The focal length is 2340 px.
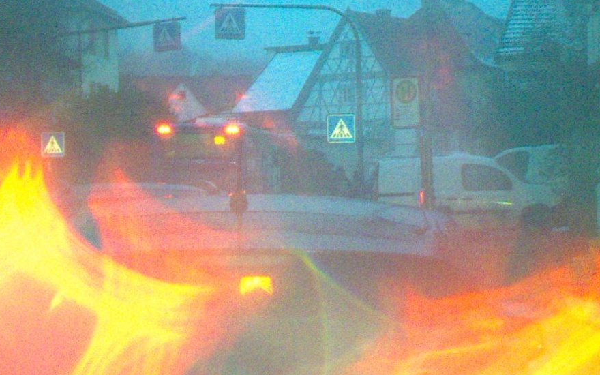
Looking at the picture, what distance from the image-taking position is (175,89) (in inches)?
2857

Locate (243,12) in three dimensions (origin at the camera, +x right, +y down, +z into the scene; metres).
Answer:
(-1.55, -4.72, 63.42)

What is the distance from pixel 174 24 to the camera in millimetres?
70465

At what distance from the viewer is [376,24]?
63.2 m

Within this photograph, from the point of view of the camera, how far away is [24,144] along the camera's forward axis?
2842 inches

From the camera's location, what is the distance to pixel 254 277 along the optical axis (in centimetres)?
511

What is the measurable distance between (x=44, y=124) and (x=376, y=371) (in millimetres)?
67657

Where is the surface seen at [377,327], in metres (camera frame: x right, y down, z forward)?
(0.17, 0.30, 5.04)

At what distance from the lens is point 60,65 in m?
72.2

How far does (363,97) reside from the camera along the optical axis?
6325 centimetres

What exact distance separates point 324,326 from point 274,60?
191 feet

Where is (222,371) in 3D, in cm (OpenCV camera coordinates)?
(-16, 39, 493)

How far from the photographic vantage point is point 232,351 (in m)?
4.98

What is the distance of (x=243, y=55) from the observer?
6328 cm
